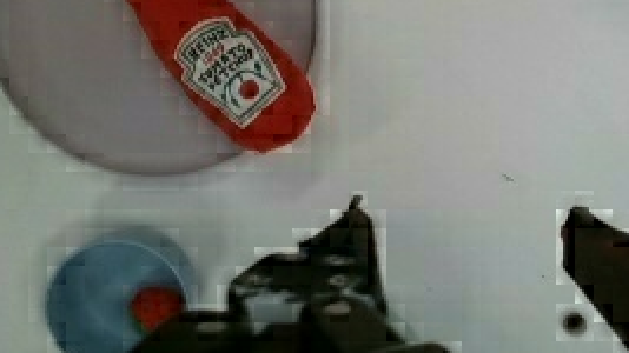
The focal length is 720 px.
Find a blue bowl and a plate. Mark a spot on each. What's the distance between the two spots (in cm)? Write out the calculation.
Blue bowl: at (100, 297), depth: about 53.7 cm
Plate: at (55, 81), depth: about 53.5 cm
Difference across the image: about 16.3 cm
Depth difference = 53.7 - 53.5 = 0.2 cm
Distance = sqrt(difference across the image^2 + depth difference^2) = sqrt(16.3^2 + 0.2^2) = 16.3 cm
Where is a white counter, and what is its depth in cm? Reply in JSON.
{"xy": [528, 45], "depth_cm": 55.9}
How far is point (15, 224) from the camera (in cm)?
54.3
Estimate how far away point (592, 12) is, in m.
0.56
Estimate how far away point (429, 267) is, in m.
0.55
